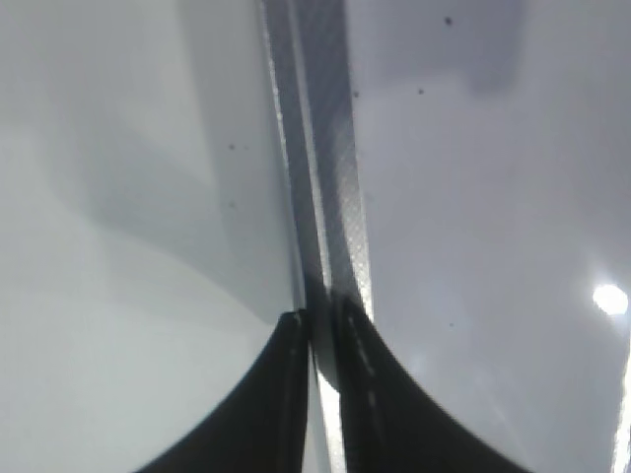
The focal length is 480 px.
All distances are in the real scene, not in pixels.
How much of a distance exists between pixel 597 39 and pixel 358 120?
57 millimetres

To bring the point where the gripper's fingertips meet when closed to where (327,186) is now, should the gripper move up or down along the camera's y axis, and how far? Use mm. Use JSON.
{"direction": "up", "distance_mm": 40}

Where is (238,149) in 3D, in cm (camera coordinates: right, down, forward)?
(-1.8, -1.7, 11.3)

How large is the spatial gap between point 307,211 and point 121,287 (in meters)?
0.054

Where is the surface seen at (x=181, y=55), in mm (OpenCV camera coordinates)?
(-29, -35, 105)

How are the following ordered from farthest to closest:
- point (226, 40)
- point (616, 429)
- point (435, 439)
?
1. point (616, 429)
2. point (226, 40)
3. point (435, 439)

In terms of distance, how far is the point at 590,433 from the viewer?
167mm

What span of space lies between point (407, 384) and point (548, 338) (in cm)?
8.2

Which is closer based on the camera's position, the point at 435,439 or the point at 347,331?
the point at 435,439

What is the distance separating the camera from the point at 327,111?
109 mm

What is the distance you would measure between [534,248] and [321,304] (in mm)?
60

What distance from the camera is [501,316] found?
5.52 inches

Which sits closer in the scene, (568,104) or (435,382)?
(568,104)

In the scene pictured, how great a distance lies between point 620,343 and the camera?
15.2cm

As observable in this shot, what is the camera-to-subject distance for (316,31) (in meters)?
0.103

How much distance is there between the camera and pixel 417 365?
0.473 feet

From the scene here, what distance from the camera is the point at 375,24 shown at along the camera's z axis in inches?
4.07

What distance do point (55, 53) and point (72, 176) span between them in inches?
1.08

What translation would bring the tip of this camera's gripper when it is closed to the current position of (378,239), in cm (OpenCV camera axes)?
(1.4, -2.7, 0.4)

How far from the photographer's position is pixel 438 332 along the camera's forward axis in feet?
0.457

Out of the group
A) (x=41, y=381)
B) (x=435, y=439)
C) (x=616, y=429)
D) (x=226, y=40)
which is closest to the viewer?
(x=435, y=439)

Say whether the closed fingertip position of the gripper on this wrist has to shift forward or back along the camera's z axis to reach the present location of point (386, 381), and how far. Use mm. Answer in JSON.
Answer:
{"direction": "back", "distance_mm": 35}

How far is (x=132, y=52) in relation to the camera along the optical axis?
0.107m

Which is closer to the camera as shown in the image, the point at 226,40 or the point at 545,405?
the point at 226,40

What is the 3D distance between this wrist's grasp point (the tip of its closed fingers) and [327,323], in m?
0.009

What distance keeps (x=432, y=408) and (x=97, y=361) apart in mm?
98

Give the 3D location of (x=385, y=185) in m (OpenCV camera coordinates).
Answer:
(0.017, -0.008, 0.118)
